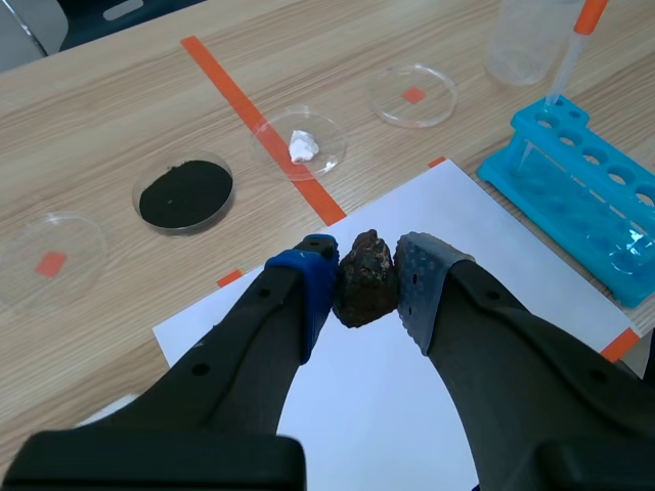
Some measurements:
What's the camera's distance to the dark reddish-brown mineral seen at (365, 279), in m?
0.13m
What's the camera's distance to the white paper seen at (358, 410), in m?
0.27m
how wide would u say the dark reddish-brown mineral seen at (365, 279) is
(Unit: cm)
2cm
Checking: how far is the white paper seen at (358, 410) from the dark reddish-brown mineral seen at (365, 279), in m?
0.17m
